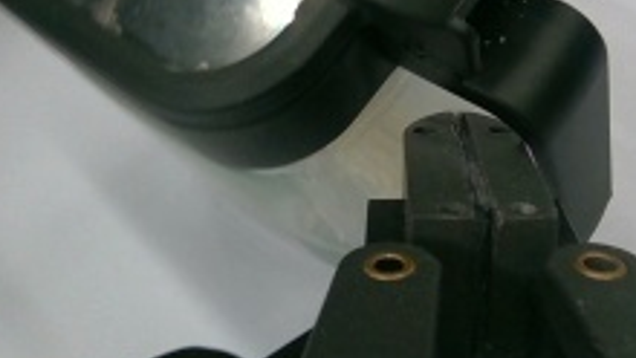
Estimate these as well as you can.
Q: distance from camera to the spot at pixel (143, 295)?
A: About 6.9 in
Q: How far is the spot at pixel (273, 206) from where the picture was taken?
A: About 6.8 in
Q: Need the camera-distance difference: the spot at pixel (79, 157) minus the spot at pixel (570, 243).
A: About 4.8 in
Q: How much distance separates the camera from the spot at pixel (33, 186)?
A: About 8.0 in
Q: How far away does the spot at pixel (276, 186) sit from the point where this was shot?
A: About 6.8 in
